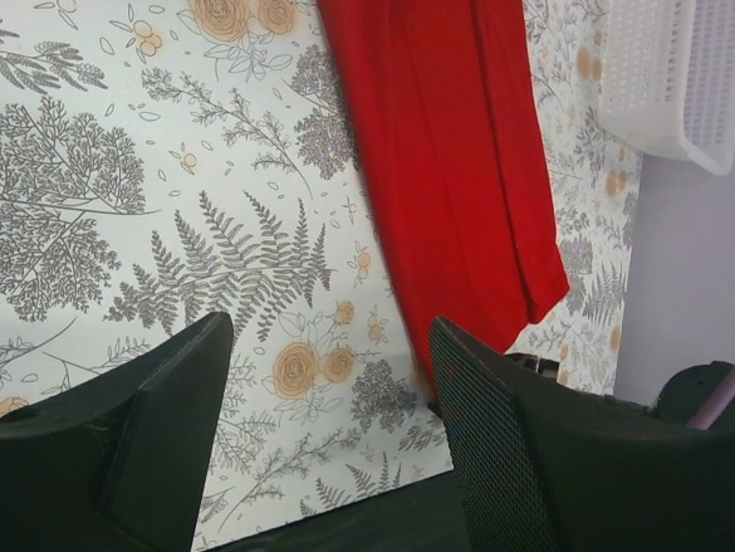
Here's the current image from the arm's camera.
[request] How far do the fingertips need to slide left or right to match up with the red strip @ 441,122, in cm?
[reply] right 9.5
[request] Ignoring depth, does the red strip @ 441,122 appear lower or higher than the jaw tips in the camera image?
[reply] Higher.
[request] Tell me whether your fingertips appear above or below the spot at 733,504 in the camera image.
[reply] Above.
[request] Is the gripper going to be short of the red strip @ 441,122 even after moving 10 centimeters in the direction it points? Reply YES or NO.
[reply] YES.
